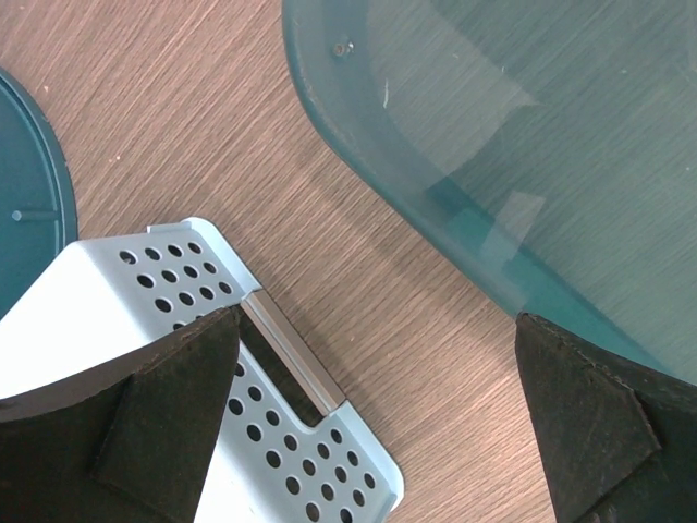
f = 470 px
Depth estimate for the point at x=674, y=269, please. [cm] Approximately 20.4 cm.
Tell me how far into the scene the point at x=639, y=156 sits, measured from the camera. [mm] I'd estimate 205 mm.
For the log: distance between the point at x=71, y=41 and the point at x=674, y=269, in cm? Approximately 37.1 cm.
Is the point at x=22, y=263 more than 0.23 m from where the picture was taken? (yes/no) Yes.
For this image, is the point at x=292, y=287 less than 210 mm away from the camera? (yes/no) No.
